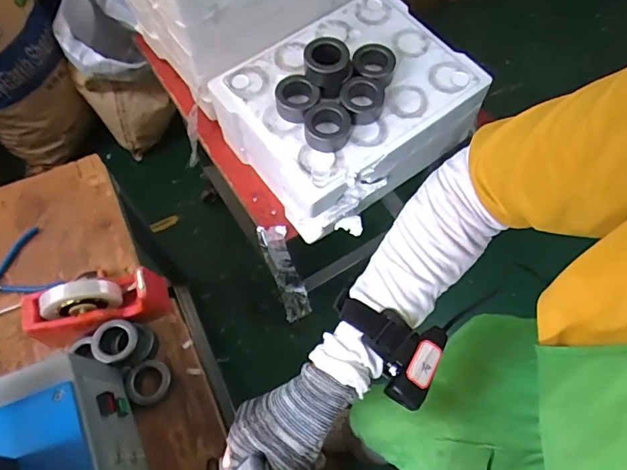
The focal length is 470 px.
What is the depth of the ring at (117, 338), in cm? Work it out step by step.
Endpoints: (90, 341), (138, 341)
Actual span ~ 7.4 cm
Span in pixels = 138 - 90 = 48 px
Distance from the camera = focal length * actual span / span in pixels = 470 * 7.4 / 48 = 72.5 cm
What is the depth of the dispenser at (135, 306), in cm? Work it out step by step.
Endpoints: (21, 326), (168, 290)
Actual span ~ 24.4 cm
Span in pixels = sqrt((168 - 21)**2 + (326 - 290)**2) = 151 px
Distance from the camera = focal length * actual span / span in pixels = 470 * 24.4 / 151 = 75.9 cm
